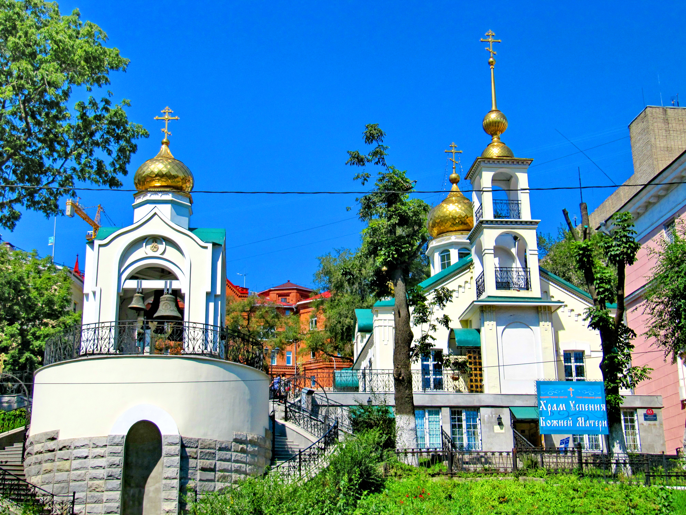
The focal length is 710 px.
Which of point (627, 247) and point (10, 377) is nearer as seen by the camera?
point (627, 247)

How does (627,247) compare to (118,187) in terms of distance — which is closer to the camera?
(627,247)

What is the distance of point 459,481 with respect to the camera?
16750 mm

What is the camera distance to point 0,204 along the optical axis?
931 inches

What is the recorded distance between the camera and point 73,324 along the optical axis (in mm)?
28609

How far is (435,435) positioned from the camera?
23.4 metres

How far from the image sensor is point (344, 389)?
26.4 metres

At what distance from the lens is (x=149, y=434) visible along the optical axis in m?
16.3

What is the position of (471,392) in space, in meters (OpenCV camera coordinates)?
(4.66, 4.90, 25.81)

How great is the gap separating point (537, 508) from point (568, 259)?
28.8m

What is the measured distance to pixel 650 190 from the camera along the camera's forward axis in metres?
23.8

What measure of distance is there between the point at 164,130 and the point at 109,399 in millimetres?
8846

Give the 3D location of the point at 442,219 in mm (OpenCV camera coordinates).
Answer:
(4823, -1843, 34438)

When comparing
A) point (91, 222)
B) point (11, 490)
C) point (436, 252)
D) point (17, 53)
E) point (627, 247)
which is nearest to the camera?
point (11, 490)

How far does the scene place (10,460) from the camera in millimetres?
17828

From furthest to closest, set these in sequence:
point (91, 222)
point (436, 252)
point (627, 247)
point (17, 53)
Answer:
point (91, 222), point (436, 252), point (17, 53), point (627, 247)

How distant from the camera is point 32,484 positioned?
15328mm

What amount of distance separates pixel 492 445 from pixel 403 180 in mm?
9253

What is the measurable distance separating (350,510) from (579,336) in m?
16.3

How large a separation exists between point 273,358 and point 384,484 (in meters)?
41.4

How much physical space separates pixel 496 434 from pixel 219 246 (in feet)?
37.5

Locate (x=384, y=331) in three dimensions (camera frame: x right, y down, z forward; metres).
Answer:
(1.63, 2.87, 27.72)

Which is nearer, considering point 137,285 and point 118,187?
point 137,285
